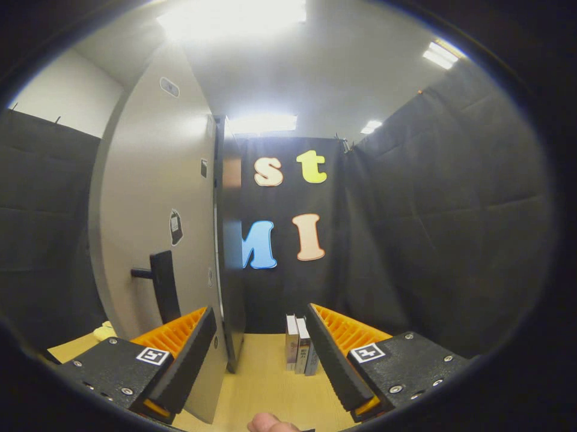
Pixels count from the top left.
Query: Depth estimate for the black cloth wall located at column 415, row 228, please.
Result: 25.2 in
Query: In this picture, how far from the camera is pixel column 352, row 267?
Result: 38.8 in
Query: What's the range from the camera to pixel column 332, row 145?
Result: 48.8 in
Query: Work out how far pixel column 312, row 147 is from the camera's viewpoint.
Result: 48.8 in
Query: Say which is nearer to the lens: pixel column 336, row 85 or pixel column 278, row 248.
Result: pixel column 278, row 248
